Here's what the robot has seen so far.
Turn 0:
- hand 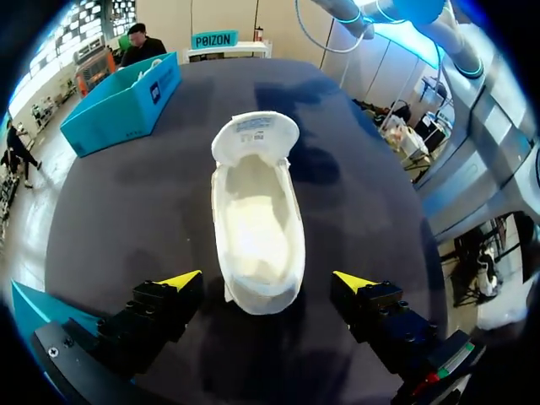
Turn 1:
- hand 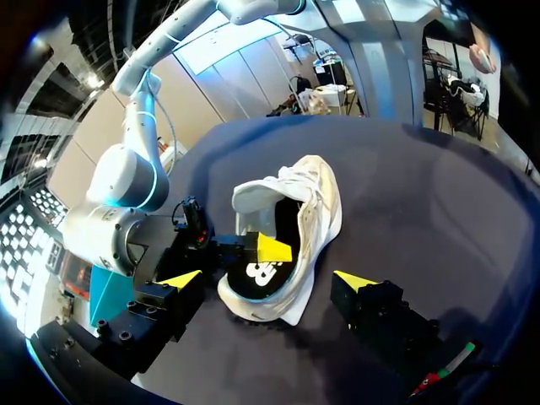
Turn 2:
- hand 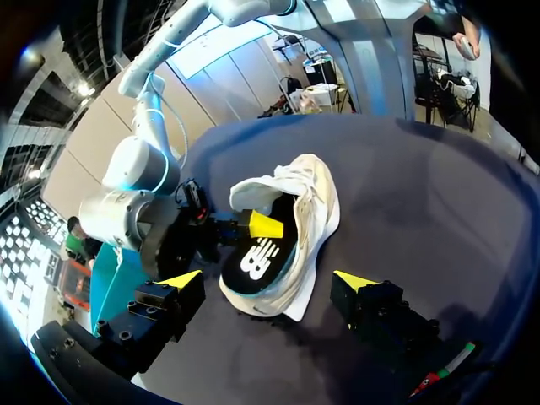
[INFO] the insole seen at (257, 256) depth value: 185 mm
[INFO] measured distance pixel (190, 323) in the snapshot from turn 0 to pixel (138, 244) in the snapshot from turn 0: 145 mm
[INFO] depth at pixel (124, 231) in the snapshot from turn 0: 229 mm
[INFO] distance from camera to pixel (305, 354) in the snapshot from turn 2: 174 mm
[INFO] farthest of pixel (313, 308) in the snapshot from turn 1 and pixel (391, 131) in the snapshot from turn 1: pixel (391, 131) in the snapshot from turn 1
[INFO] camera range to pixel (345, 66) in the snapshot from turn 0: 1509 mm
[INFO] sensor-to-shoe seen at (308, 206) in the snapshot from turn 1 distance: 202 mm
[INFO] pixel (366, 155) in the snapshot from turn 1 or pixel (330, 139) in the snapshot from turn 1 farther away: pixel (330, 139) in the snapshot from turn 1
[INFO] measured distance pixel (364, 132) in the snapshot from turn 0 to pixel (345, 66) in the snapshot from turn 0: 1939 mm
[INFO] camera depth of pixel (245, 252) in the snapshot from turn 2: 192 mm
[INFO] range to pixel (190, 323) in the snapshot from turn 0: 184 mm
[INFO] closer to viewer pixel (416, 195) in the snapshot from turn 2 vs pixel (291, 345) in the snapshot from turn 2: pixel (291, 345) in the snapshot from turn 2
